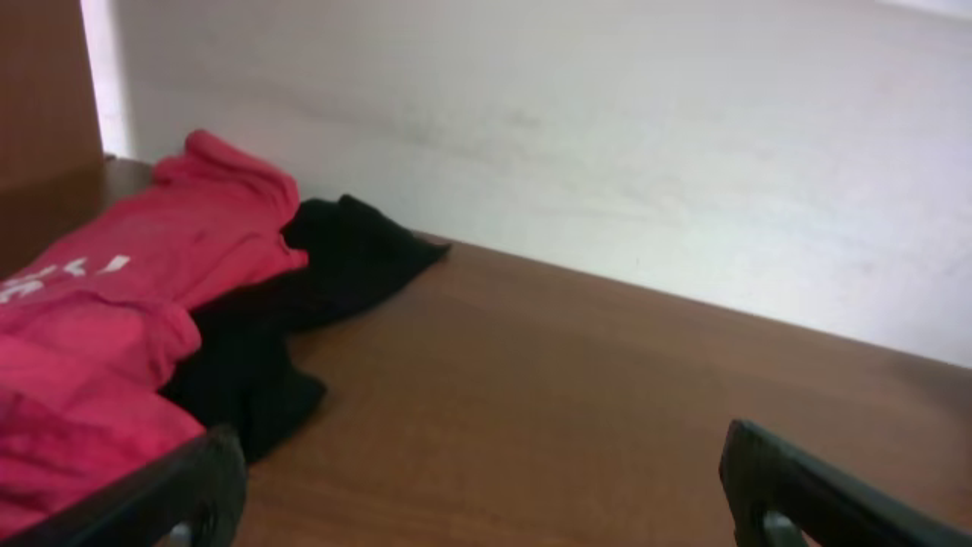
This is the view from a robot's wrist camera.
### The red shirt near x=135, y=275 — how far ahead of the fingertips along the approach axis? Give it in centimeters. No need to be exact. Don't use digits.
Twenty-six centimetres

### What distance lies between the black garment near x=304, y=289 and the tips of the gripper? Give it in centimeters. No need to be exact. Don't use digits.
Thirty-nine centimetres

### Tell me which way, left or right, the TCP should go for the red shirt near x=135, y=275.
Left

